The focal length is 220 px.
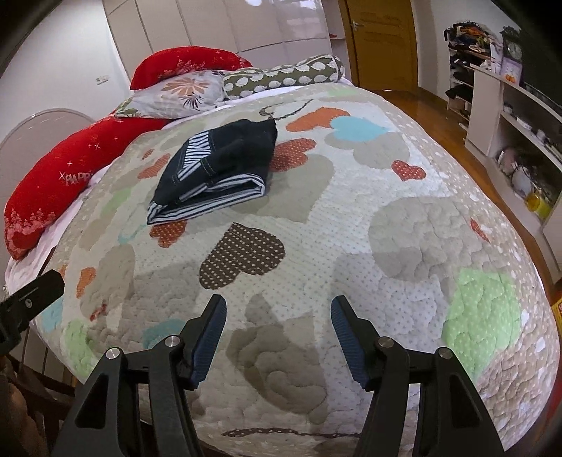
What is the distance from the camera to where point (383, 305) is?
0.134m

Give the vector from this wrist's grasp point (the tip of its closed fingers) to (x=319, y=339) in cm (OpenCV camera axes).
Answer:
(2.6, 2.7, 0.1)

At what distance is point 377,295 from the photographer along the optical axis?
0.139 metres

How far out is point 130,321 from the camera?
168 millimetres

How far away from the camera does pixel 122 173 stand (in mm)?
456

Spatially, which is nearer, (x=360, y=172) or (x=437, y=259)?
(x=437, y=259)

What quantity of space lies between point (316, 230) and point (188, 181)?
148mm

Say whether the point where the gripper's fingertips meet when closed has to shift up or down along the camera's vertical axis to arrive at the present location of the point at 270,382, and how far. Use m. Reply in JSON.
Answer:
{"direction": "down", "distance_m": 0.054}

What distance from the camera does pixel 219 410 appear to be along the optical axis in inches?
4.43

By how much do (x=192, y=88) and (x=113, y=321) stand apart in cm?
80.0

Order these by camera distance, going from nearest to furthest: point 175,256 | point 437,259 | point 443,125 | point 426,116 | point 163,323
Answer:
point 437,259, point 163,323, point 175,256, point 443,125, point 426,116

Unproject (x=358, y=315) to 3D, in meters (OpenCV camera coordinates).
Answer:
(0.055, 0.049, 0.134)

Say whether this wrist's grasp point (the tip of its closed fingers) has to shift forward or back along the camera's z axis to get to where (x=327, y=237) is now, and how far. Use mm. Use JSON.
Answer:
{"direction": "forward", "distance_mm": 49}

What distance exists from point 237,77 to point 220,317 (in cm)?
74.9

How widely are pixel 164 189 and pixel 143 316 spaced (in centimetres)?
14.5

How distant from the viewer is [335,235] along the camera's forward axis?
17.8 cm

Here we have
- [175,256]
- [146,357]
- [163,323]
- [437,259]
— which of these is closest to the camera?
[146,357]

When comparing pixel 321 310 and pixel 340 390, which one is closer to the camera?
pixel 340 390

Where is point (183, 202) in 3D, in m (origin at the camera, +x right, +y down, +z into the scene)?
(-0.112, -0.047, 0.237)

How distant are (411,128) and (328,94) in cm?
25.9

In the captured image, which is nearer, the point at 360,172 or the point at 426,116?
the point at 360,172

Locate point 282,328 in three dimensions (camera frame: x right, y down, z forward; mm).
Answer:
(3, 59, 139)

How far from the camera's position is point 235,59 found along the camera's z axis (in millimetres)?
738

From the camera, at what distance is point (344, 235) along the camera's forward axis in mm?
176

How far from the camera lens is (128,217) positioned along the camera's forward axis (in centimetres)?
29.1

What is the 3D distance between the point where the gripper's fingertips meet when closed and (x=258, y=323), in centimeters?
3.0
